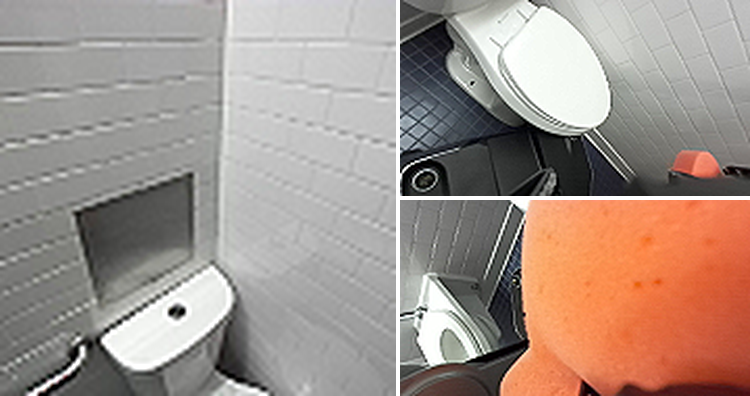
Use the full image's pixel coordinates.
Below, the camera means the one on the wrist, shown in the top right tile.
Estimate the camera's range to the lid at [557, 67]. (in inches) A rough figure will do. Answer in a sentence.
The camera sees the lid at [557, 67] at a depth of 24 in.
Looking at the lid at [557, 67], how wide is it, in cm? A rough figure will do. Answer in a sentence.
The lid at [557, 67] measures 41 cm across.
